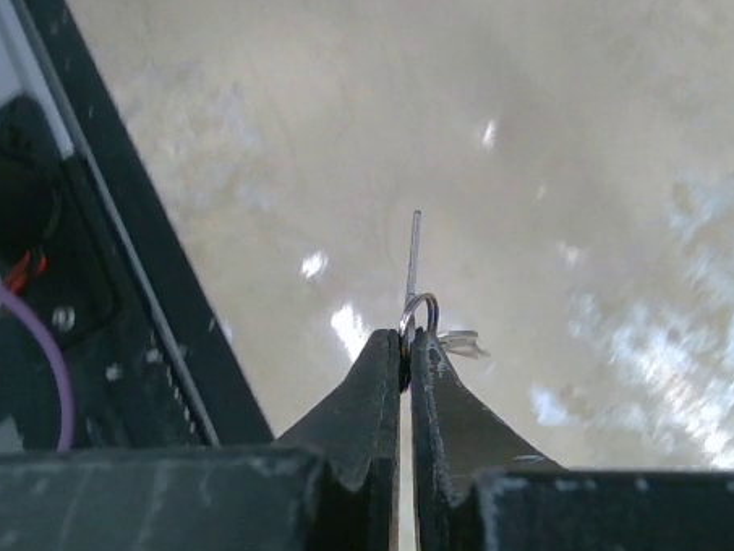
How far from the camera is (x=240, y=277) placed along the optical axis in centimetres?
40.2

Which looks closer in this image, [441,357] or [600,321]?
[441,357]

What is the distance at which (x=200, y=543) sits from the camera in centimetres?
3.2

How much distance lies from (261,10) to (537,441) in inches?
13.26

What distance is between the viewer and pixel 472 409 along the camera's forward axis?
3.74 inches

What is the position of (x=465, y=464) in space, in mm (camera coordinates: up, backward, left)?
(-22, -73, -11)

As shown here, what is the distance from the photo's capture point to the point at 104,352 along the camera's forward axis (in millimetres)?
417

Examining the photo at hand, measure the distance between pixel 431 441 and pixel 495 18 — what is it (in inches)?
14.12

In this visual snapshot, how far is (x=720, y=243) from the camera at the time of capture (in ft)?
1.033

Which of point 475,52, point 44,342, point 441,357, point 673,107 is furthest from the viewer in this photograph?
point 44,342

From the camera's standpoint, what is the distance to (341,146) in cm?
40.0

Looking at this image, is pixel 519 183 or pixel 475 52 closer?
pixel 519 183

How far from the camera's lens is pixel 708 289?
12.28 inches

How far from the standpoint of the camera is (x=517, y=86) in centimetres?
37.1

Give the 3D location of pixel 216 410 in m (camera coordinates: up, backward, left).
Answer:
(-0.081, -0.389, 0.089)

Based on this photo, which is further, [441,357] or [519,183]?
[519,183]

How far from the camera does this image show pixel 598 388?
1.048 feet

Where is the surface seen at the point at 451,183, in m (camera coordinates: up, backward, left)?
(0.054, -0.371, -0.050)

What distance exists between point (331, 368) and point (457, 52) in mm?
207

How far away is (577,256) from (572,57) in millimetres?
121

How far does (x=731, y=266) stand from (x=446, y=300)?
5.87 inches

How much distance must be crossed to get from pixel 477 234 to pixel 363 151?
0.091 m

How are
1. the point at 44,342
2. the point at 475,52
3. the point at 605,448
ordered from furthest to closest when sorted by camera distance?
the point at 44,342, the point at 475,52, the point at 605,448
